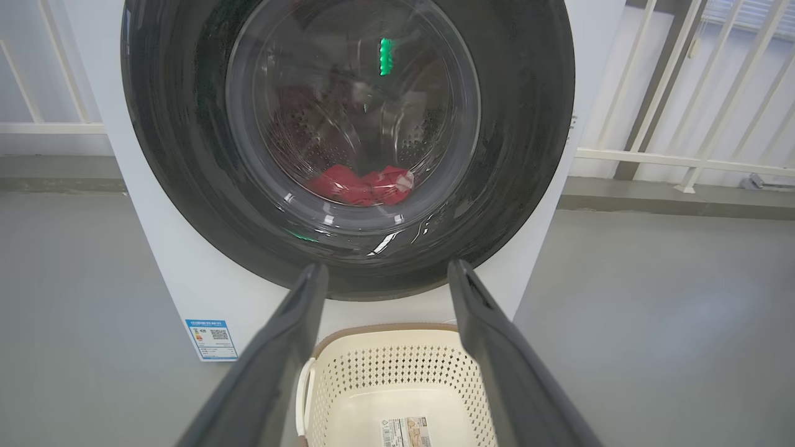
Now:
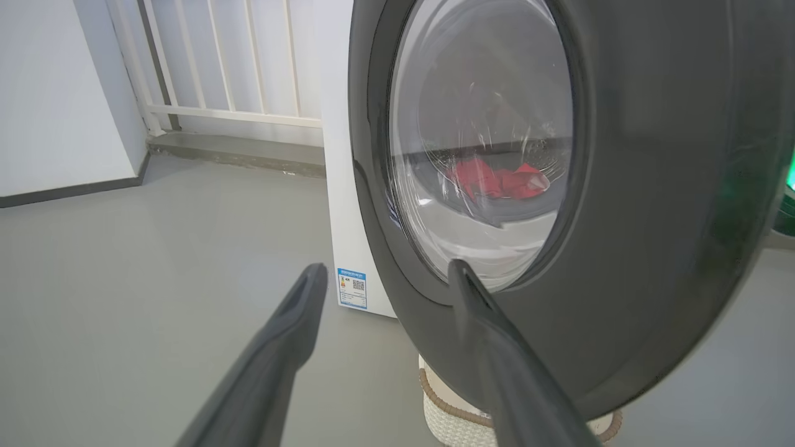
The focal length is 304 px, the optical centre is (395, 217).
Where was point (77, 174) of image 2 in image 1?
out of view
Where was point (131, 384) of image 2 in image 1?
out of view
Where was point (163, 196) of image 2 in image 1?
out of view
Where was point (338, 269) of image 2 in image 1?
[186, 321]
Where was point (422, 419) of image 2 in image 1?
out of view
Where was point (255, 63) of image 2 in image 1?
[61, 59]
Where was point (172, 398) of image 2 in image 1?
out of view
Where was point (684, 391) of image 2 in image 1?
[569, 362]
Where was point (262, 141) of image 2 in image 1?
[91, 158]
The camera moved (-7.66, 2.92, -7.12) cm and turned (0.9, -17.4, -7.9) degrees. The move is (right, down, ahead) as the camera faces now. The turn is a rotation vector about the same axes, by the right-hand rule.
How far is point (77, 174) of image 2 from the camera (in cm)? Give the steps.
Same point in image 1: out of view, so can't triangulate
Depth by eye ~ 110.7 cm
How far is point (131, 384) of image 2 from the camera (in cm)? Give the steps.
Same point in image 1: out of view, so can't triangulate
Depth by eye ~ 50.0 cm
